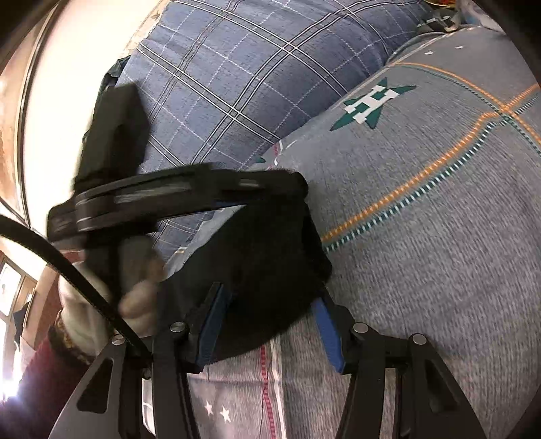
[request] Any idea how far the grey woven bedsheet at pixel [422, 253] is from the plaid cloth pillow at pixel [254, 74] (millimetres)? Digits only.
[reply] 357
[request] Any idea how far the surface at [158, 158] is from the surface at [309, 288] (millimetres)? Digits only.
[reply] 440
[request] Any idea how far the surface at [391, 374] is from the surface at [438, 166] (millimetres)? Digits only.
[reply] 117
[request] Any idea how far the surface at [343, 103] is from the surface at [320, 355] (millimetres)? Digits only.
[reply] 276
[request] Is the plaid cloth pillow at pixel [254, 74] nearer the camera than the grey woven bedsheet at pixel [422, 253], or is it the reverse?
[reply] grey woven bedsheet
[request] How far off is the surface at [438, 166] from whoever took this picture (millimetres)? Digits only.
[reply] 88
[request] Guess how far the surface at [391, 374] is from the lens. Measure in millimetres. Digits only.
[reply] 68
